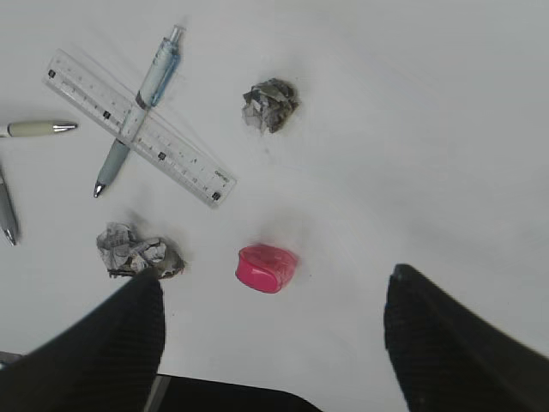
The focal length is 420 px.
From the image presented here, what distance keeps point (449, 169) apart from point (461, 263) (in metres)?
0.06

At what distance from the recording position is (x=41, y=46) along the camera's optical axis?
333 millimetres

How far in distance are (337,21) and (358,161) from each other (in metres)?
0.09

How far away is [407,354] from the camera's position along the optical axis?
10.3 centimetres

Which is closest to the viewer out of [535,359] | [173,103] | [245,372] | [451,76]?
[535,359]

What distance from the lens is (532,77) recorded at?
246mm

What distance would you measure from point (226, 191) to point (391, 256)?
12.7 centimetres

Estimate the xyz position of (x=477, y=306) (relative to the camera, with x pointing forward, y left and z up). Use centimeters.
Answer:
(28.1, -13.3, -7.7)

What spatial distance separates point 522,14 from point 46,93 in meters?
0.34

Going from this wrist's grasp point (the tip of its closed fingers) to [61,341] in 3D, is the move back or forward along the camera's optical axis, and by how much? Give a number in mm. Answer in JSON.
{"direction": "back", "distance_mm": 39}

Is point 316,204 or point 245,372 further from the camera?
point 245,372

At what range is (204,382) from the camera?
0.36m

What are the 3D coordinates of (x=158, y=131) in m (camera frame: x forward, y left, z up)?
(0.310, 0.087, 0.043)

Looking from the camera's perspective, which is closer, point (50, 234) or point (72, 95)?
point (72, 95)

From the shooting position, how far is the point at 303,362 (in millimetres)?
327

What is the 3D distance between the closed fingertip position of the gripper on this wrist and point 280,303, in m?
0.21

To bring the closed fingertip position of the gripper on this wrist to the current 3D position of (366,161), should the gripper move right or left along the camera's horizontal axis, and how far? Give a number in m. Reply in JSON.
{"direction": "right", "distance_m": 0.062}

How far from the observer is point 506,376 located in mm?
67

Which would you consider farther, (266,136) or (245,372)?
(245,372)

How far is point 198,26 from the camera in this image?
295 mm

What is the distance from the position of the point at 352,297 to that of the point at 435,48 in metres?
0.17

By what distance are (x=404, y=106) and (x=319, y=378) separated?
212mm

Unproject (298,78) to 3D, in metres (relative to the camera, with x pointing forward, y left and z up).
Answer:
(0.283, -0.015, 0.075)

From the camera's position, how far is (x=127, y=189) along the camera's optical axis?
338 mm

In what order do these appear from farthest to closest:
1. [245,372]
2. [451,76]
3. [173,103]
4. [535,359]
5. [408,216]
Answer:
1. [245,372]
2. [173,103]
3. [408,216]
4. [451,76]
5. [535,359]

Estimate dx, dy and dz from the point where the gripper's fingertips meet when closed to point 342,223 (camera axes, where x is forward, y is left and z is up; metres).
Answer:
(0.174, -0.048, 0.002)

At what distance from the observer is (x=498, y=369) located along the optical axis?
0.228 feet
